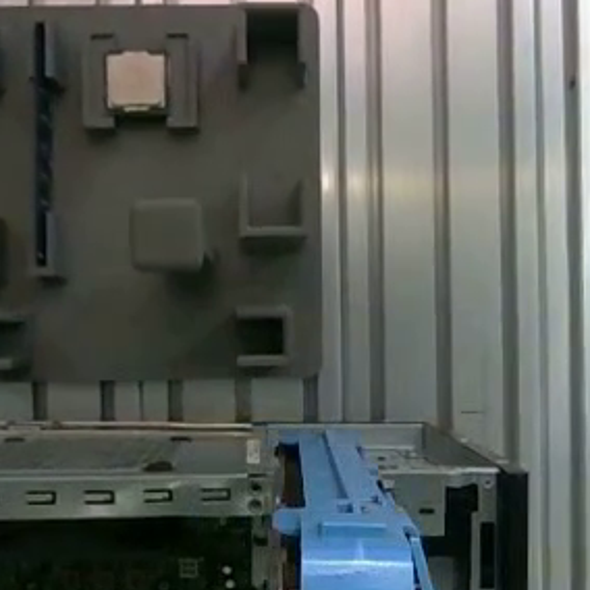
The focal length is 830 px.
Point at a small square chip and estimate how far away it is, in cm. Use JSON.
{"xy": [136, 82], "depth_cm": 46.5}
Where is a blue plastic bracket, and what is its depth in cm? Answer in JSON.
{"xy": [354, 584], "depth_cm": 12.3}
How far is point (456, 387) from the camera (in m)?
0.49
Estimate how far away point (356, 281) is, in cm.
49.0
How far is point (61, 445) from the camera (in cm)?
38.5
